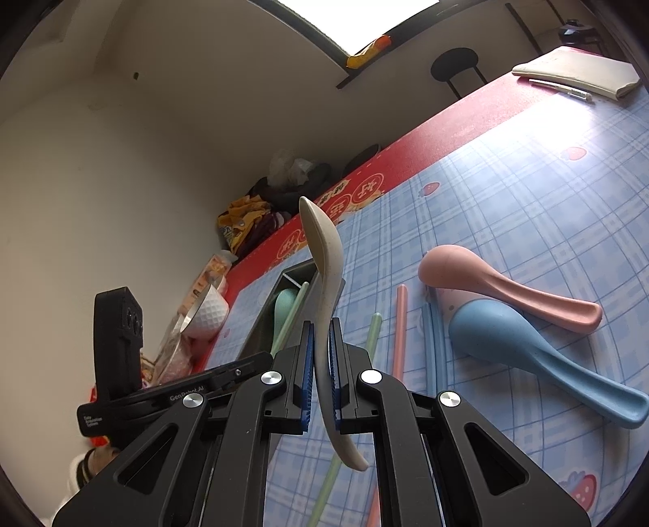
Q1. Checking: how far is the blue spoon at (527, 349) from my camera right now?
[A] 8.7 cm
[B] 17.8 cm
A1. [A] 8.7 cm

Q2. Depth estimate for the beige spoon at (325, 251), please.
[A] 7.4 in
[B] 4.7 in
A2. [B] 4.7 in

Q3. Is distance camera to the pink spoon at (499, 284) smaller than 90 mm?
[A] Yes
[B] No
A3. [B] No

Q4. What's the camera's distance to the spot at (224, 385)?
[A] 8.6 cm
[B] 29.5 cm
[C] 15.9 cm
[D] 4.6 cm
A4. [C] 15.9 cm

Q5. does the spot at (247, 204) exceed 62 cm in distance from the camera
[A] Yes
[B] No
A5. [A] Yes

